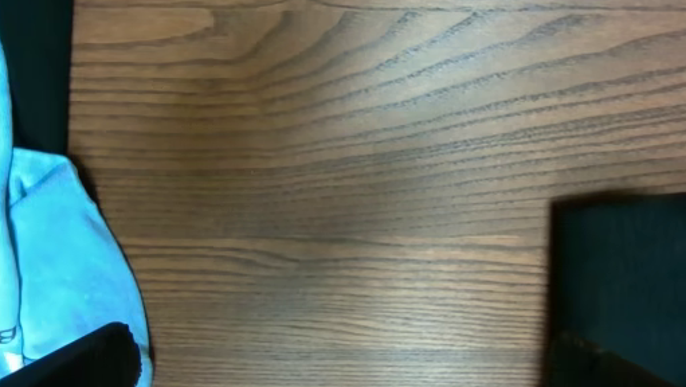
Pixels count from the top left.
Camera-to-point x=121, y=39 range? Report lengths in inches. Just the number.
=> 8.8
Q: distance between point x=301, y=272 and point x=368, y=112? Report lengths in inches. Just the number.
=> 3.9
Checking: how far is point x=521, y=182 from my camera right now? Report lengths in inches. Just the number.
=> 9.4
